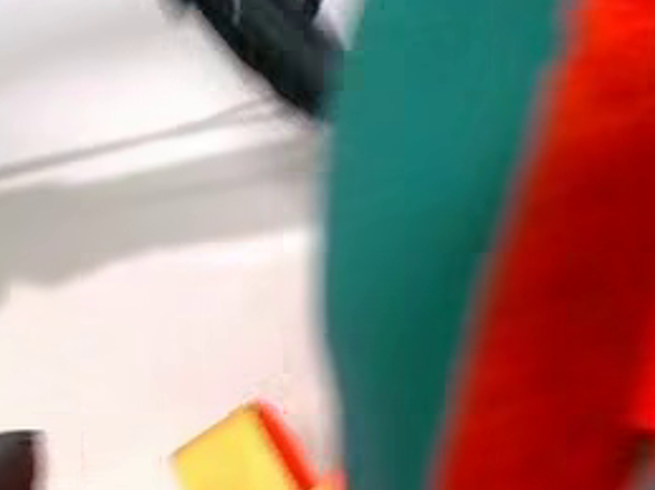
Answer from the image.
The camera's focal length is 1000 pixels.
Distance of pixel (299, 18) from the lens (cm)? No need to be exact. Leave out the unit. 27
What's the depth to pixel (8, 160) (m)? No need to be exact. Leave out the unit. 0.39
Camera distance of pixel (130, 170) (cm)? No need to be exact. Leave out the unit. 38
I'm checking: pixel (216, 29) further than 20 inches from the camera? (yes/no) No
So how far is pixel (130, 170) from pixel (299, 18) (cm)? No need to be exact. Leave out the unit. 14
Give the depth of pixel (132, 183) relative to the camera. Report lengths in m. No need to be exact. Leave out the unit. 0.38
